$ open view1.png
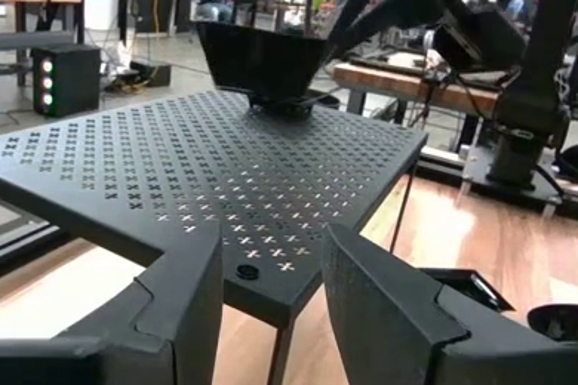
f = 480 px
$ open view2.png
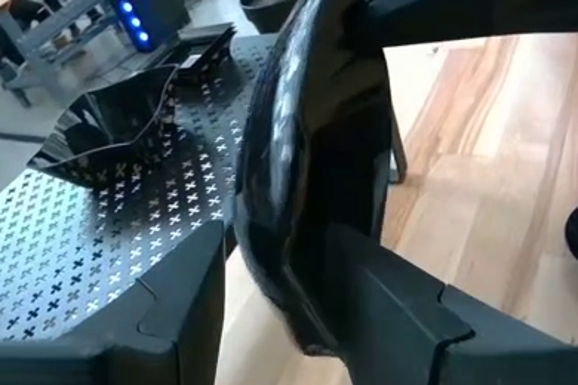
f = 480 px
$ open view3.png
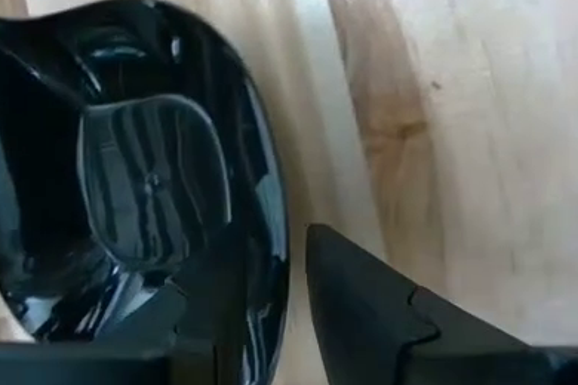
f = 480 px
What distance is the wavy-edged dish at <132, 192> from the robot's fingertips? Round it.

Around 5 centimeters.

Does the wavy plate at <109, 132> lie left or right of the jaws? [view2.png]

Left.

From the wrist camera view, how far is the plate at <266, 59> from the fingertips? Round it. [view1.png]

Around 30 centimeters.

